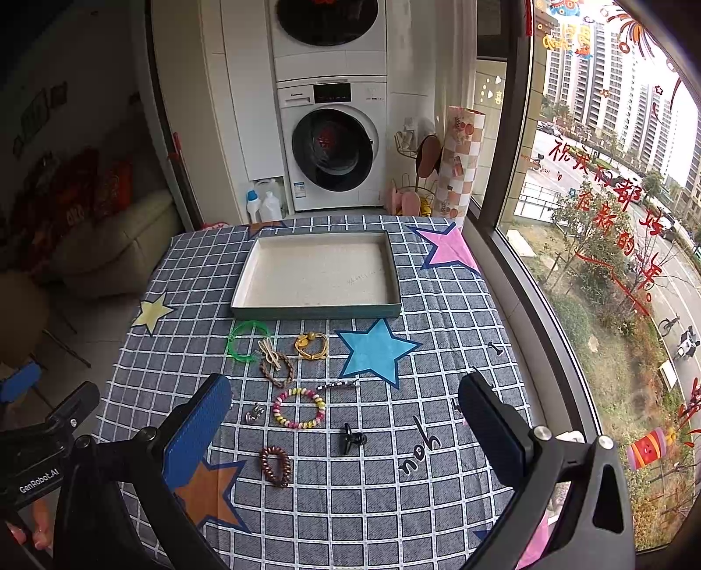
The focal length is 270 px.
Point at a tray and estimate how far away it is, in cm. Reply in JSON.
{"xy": [316, 310], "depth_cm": 43.5}
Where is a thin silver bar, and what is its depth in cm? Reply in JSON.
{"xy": [338, 384], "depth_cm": 37.4}
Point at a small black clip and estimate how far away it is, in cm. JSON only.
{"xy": [353, 441], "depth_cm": 31.5}
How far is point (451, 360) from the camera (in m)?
0.388
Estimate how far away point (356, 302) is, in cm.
47.2
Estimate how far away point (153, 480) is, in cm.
4.6
